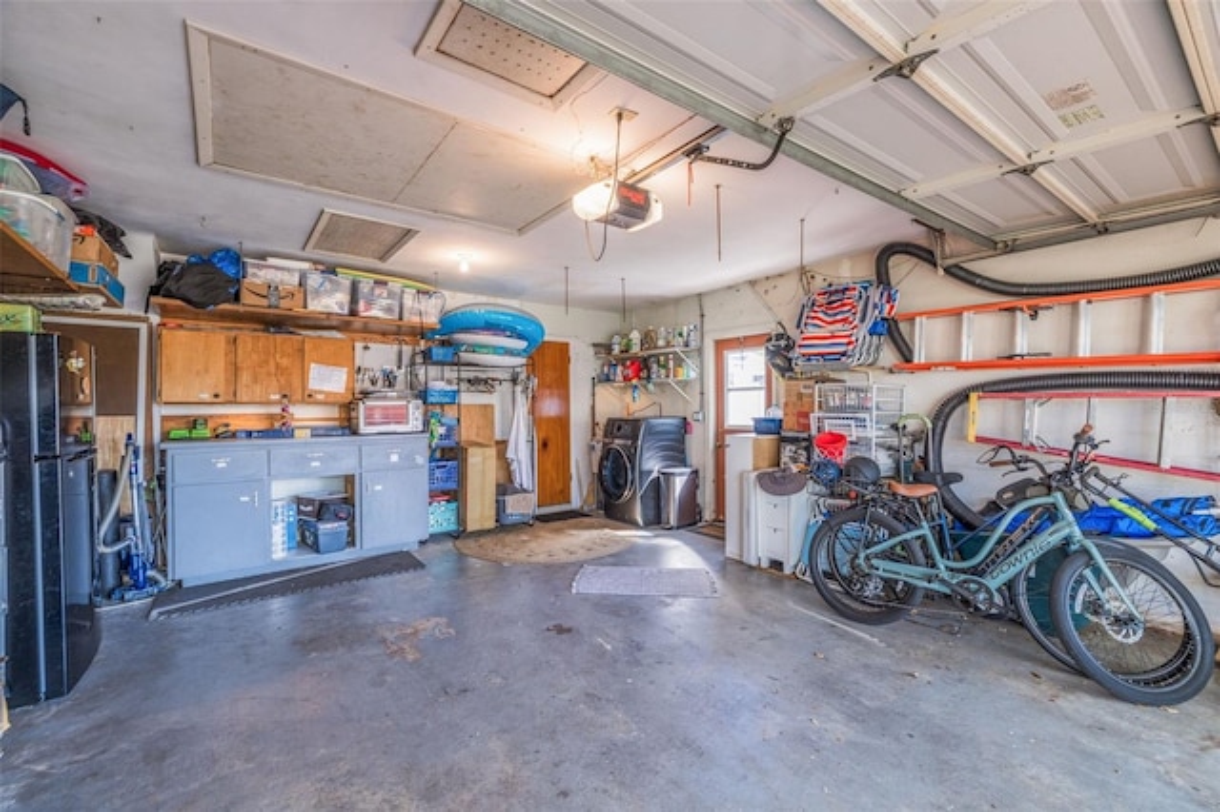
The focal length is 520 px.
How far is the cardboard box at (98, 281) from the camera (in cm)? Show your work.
Edges: (70, 263), (125, 294)
Real span ≈ 36.7 cm
Span in the image = √((125 − 70)² + (294 − 263)²) = 63 px
Distance = focal length × real span / span in the image = 520 × 36.7 / 63 = 302.9 cm
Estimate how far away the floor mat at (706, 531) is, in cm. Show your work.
Edges: (688, 529), (723, 539)
Real span ≈ 38.3 cm
Span in the image = √((723 − 688)² + (539 − 529)²) = 36 px
Distance = focal length × real span / span in the image = 520 × 38.3 / 36 = 553.2 cm
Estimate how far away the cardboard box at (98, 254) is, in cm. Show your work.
Edges: (72, 243), (119, 259)
Real span ≈ 28.6 cm
Span in the image = √((119 − 72)² + (259 − 243)²) = 50 px
Distance = focal length × real span / span in the image = 520 × 28.6 / 50 = 297.4 cm
